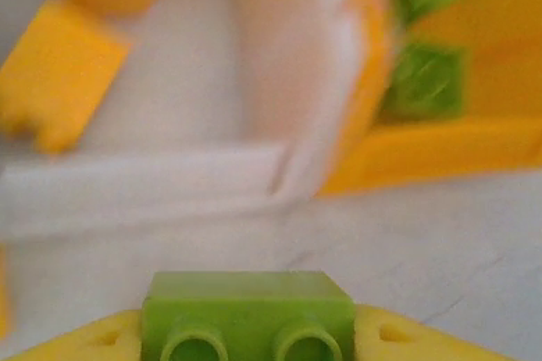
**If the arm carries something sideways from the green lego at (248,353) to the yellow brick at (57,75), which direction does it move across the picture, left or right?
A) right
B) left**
B)

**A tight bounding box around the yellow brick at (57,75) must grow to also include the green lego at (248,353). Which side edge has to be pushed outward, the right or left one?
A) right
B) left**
A)

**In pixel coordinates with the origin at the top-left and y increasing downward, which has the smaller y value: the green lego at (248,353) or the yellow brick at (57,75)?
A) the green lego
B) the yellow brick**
B)

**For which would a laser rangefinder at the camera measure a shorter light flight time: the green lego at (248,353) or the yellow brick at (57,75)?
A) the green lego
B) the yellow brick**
A)

